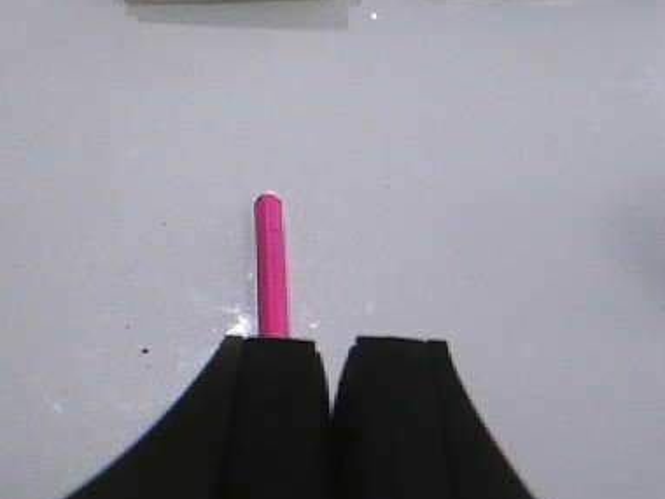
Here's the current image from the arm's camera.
How far off is the point at [342, 165] from whoever took this picture in metres?
0.513 m

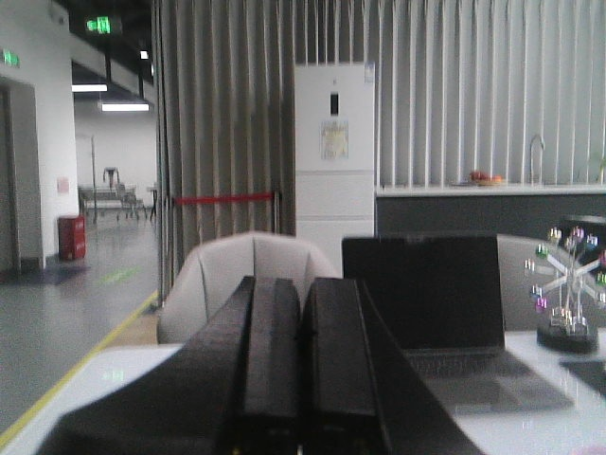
How far off is the point at [257, 267] from whoever took this picture in metres?
1.223 m

